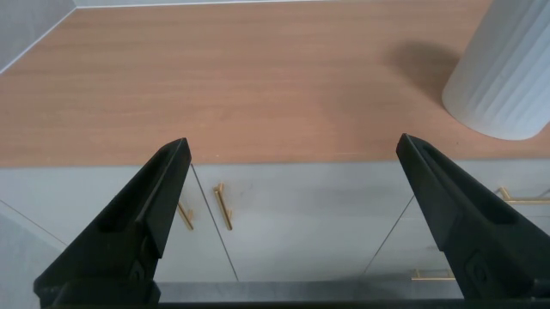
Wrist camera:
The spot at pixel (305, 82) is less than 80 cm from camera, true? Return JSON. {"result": true}
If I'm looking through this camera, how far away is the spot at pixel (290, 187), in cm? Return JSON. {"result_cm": 51.2}
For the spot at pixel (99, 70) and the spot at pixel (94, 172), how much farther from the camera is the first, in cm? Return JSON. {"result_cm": 13.7}
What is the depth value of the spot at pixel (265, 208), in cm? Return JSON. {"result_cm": 58.1}
